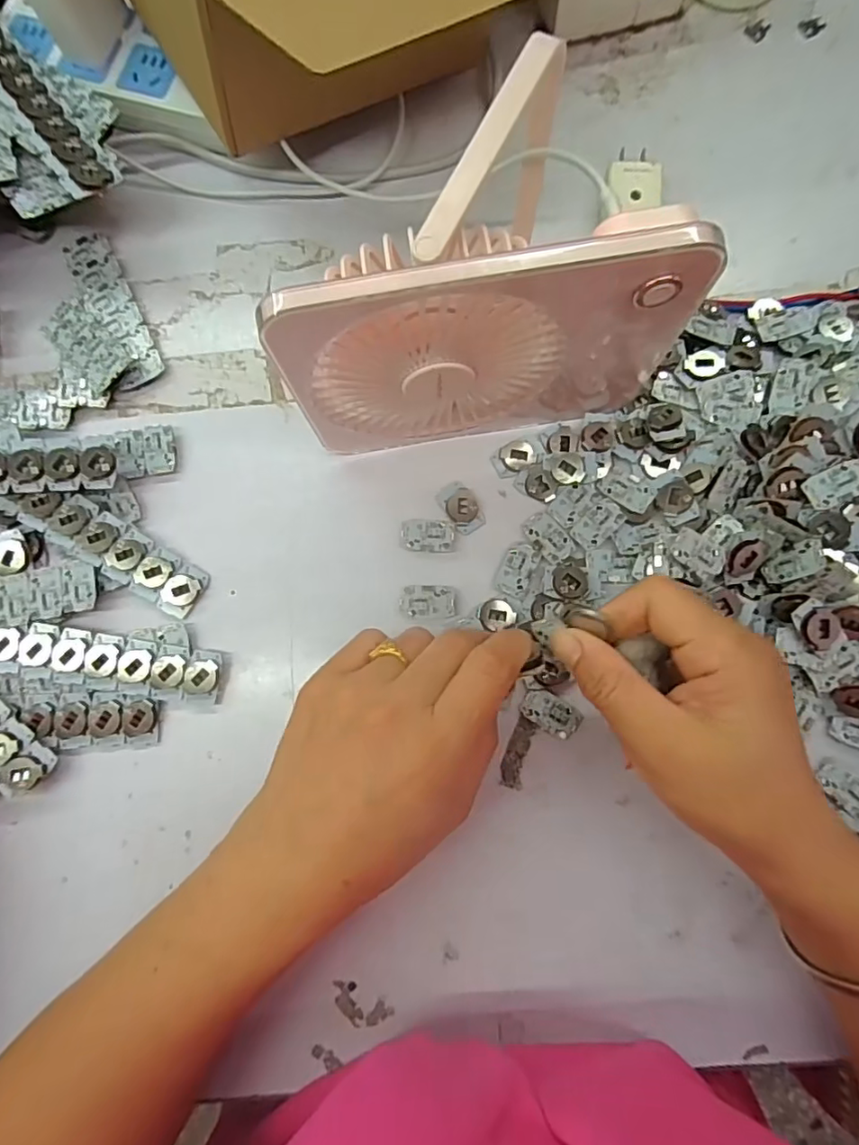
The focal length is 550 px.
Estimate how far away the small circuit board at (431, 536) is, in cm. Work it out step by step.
Edges: (400, 535), (456, 538)
Real size: about 3.2 cm
Apparent size = sqrt((456 - 400)^2 + (538 - 535)^2) = 56 px
Distance from the camera = focal length * real size / apparent size = 550 * 3.2 / 56 = 31.4 cm
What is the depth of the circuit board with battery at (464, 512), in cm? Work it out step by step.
Edges: (448, 485), (475, 530)
Real size: about 3.0 cm
Apparent size = sqrt((475 - 448)^2 + (530 - 485)^2) = 52 px
Distance from the camera = focal length * real size / apparent size = 550 * 3.0 / 52 = 31.7 cm
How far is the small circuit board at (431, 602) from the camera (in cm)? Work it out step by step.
Edges: (399, 602), (457, 602)
Real size: about 3.2 cm
Apparent size = 457 - 399 = 58 px
Distance from the camera = focal length * real size / apparent size = 550 * 3.2 / 58 = 30.3 cm
